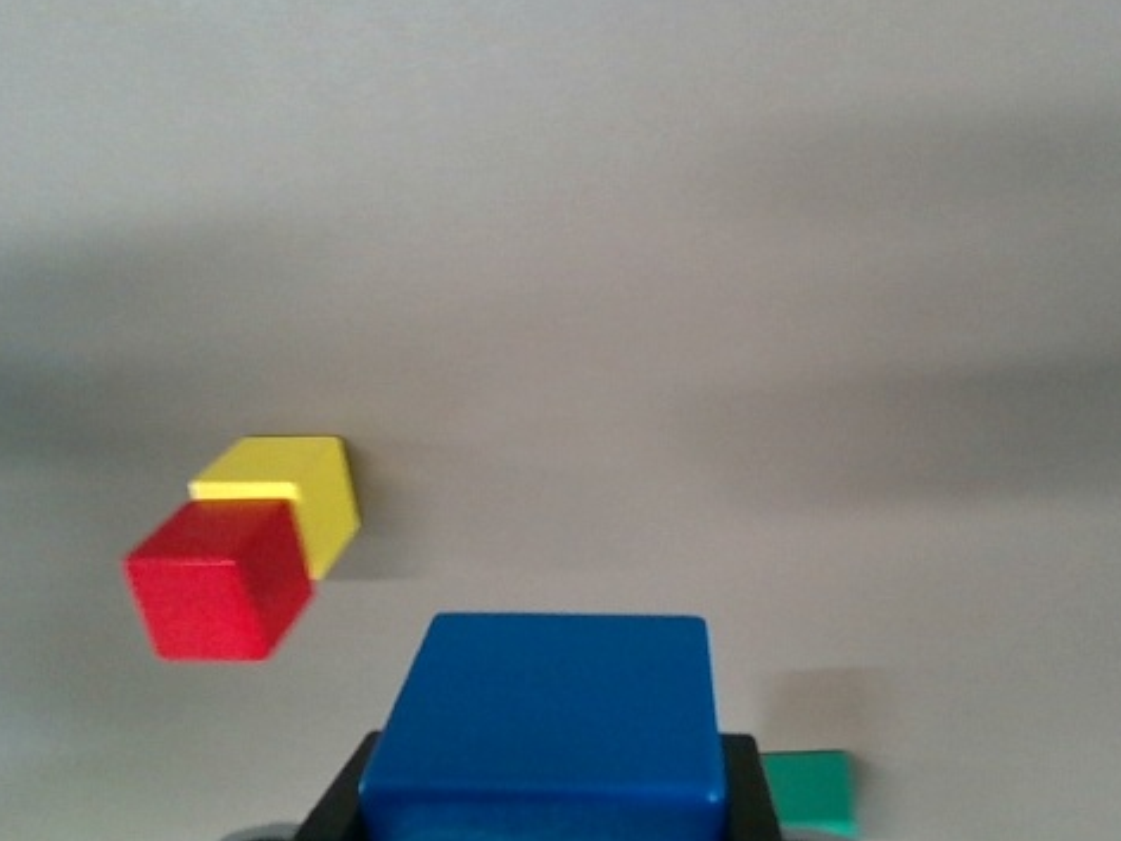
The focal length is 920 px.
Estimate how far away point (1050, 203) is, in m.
0.349
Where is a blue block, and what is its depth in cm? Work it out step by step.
Location: (542, 785)
Edge pixels: (364, 816), (723, 816)
Apparent span = 723 - 364 = 359 px
True span: about 4.9 cm
Distance from the camera = focal length * true span / apparent span = 920 * 4.9 / 359 = 12.6 cm
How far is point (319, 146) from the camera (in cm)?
37.2
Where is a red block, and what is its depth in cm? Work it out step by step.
Location: (222, 583)
Edge pixels: (129, 580), (309, 580)
Apparent span = 309 - 129 = 180 px
True span: about 6.9 cm
Distance from the camera = focal length * true span / apparent span = 920 * 6.9 / 180 = 35.3 cm
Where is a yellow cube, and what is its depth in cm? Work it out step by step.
Location: (300, 469)
Edge pixels: (234, 446), (356, 528)
Apparent span = sqrt((356 - 234)^2 + (528 - 446)^2) = 147 px
True span: about 6.7 cm
Distance from the camera = focal length * true span / apparent span = 920 * 6.7 / 147 = 41.9 cm
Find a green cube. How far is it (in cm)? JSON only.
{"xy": [806, 780], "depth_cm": 46.3}
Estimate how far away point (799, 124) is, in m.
0.347
